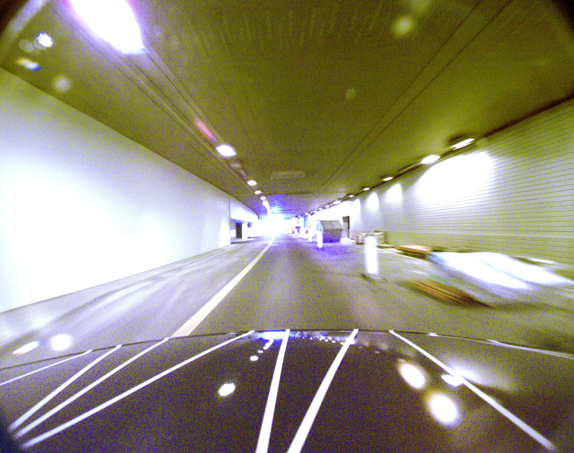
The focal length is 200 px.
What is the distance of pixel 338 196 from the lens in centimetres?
2006

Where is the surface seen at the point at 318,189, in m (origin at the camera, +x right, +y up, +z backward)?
(2.26, 2.99, -15.21)

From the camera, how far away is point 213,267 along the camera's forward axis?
28.9 ft

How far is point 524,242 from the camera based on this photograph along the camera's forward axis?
5693mm

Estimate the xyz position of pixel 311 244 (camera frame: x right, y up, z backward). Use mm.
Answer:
(2056, -1352, -17790)

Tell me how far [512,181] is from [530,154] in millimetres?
784

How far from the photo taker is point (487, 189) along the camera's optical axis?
22.3 feet

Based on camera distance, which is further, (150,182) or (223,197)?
(223,197)

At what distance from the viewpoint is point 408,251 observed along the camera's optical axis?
9.30 m

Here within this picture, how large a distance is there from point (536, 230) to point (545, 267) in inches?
65.0

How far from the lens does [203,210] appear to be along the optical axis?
11881 mm

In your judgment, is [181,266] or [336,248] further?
[336,248]

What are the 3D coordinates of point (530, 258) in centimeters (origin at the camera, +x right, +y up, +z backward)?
(670, -81, -556)

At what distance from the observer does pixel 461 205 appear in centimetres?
784

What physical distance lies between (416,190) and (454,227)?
3.09 metres

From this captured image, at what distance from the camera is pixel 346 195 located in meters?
19.4

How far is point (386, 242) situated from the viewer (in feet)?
44.3

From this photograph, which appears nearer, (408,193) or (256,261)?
(256,261)

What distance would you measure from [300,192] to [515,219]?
40.1ft

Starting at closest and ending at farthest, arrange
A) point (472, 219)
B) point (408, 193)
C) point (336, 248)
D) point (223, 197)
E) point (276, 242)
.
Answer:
1. point (472, 219)
2. point (408, 193)
3. point (336, 248)
4. point (223, 197)
5. point (276, 242)

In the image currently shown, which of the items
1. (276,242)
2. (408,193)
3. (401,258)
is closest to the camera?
(401,258)

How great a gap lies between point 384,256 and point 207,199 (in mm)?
10622

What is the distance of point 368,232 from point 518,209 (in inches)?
421
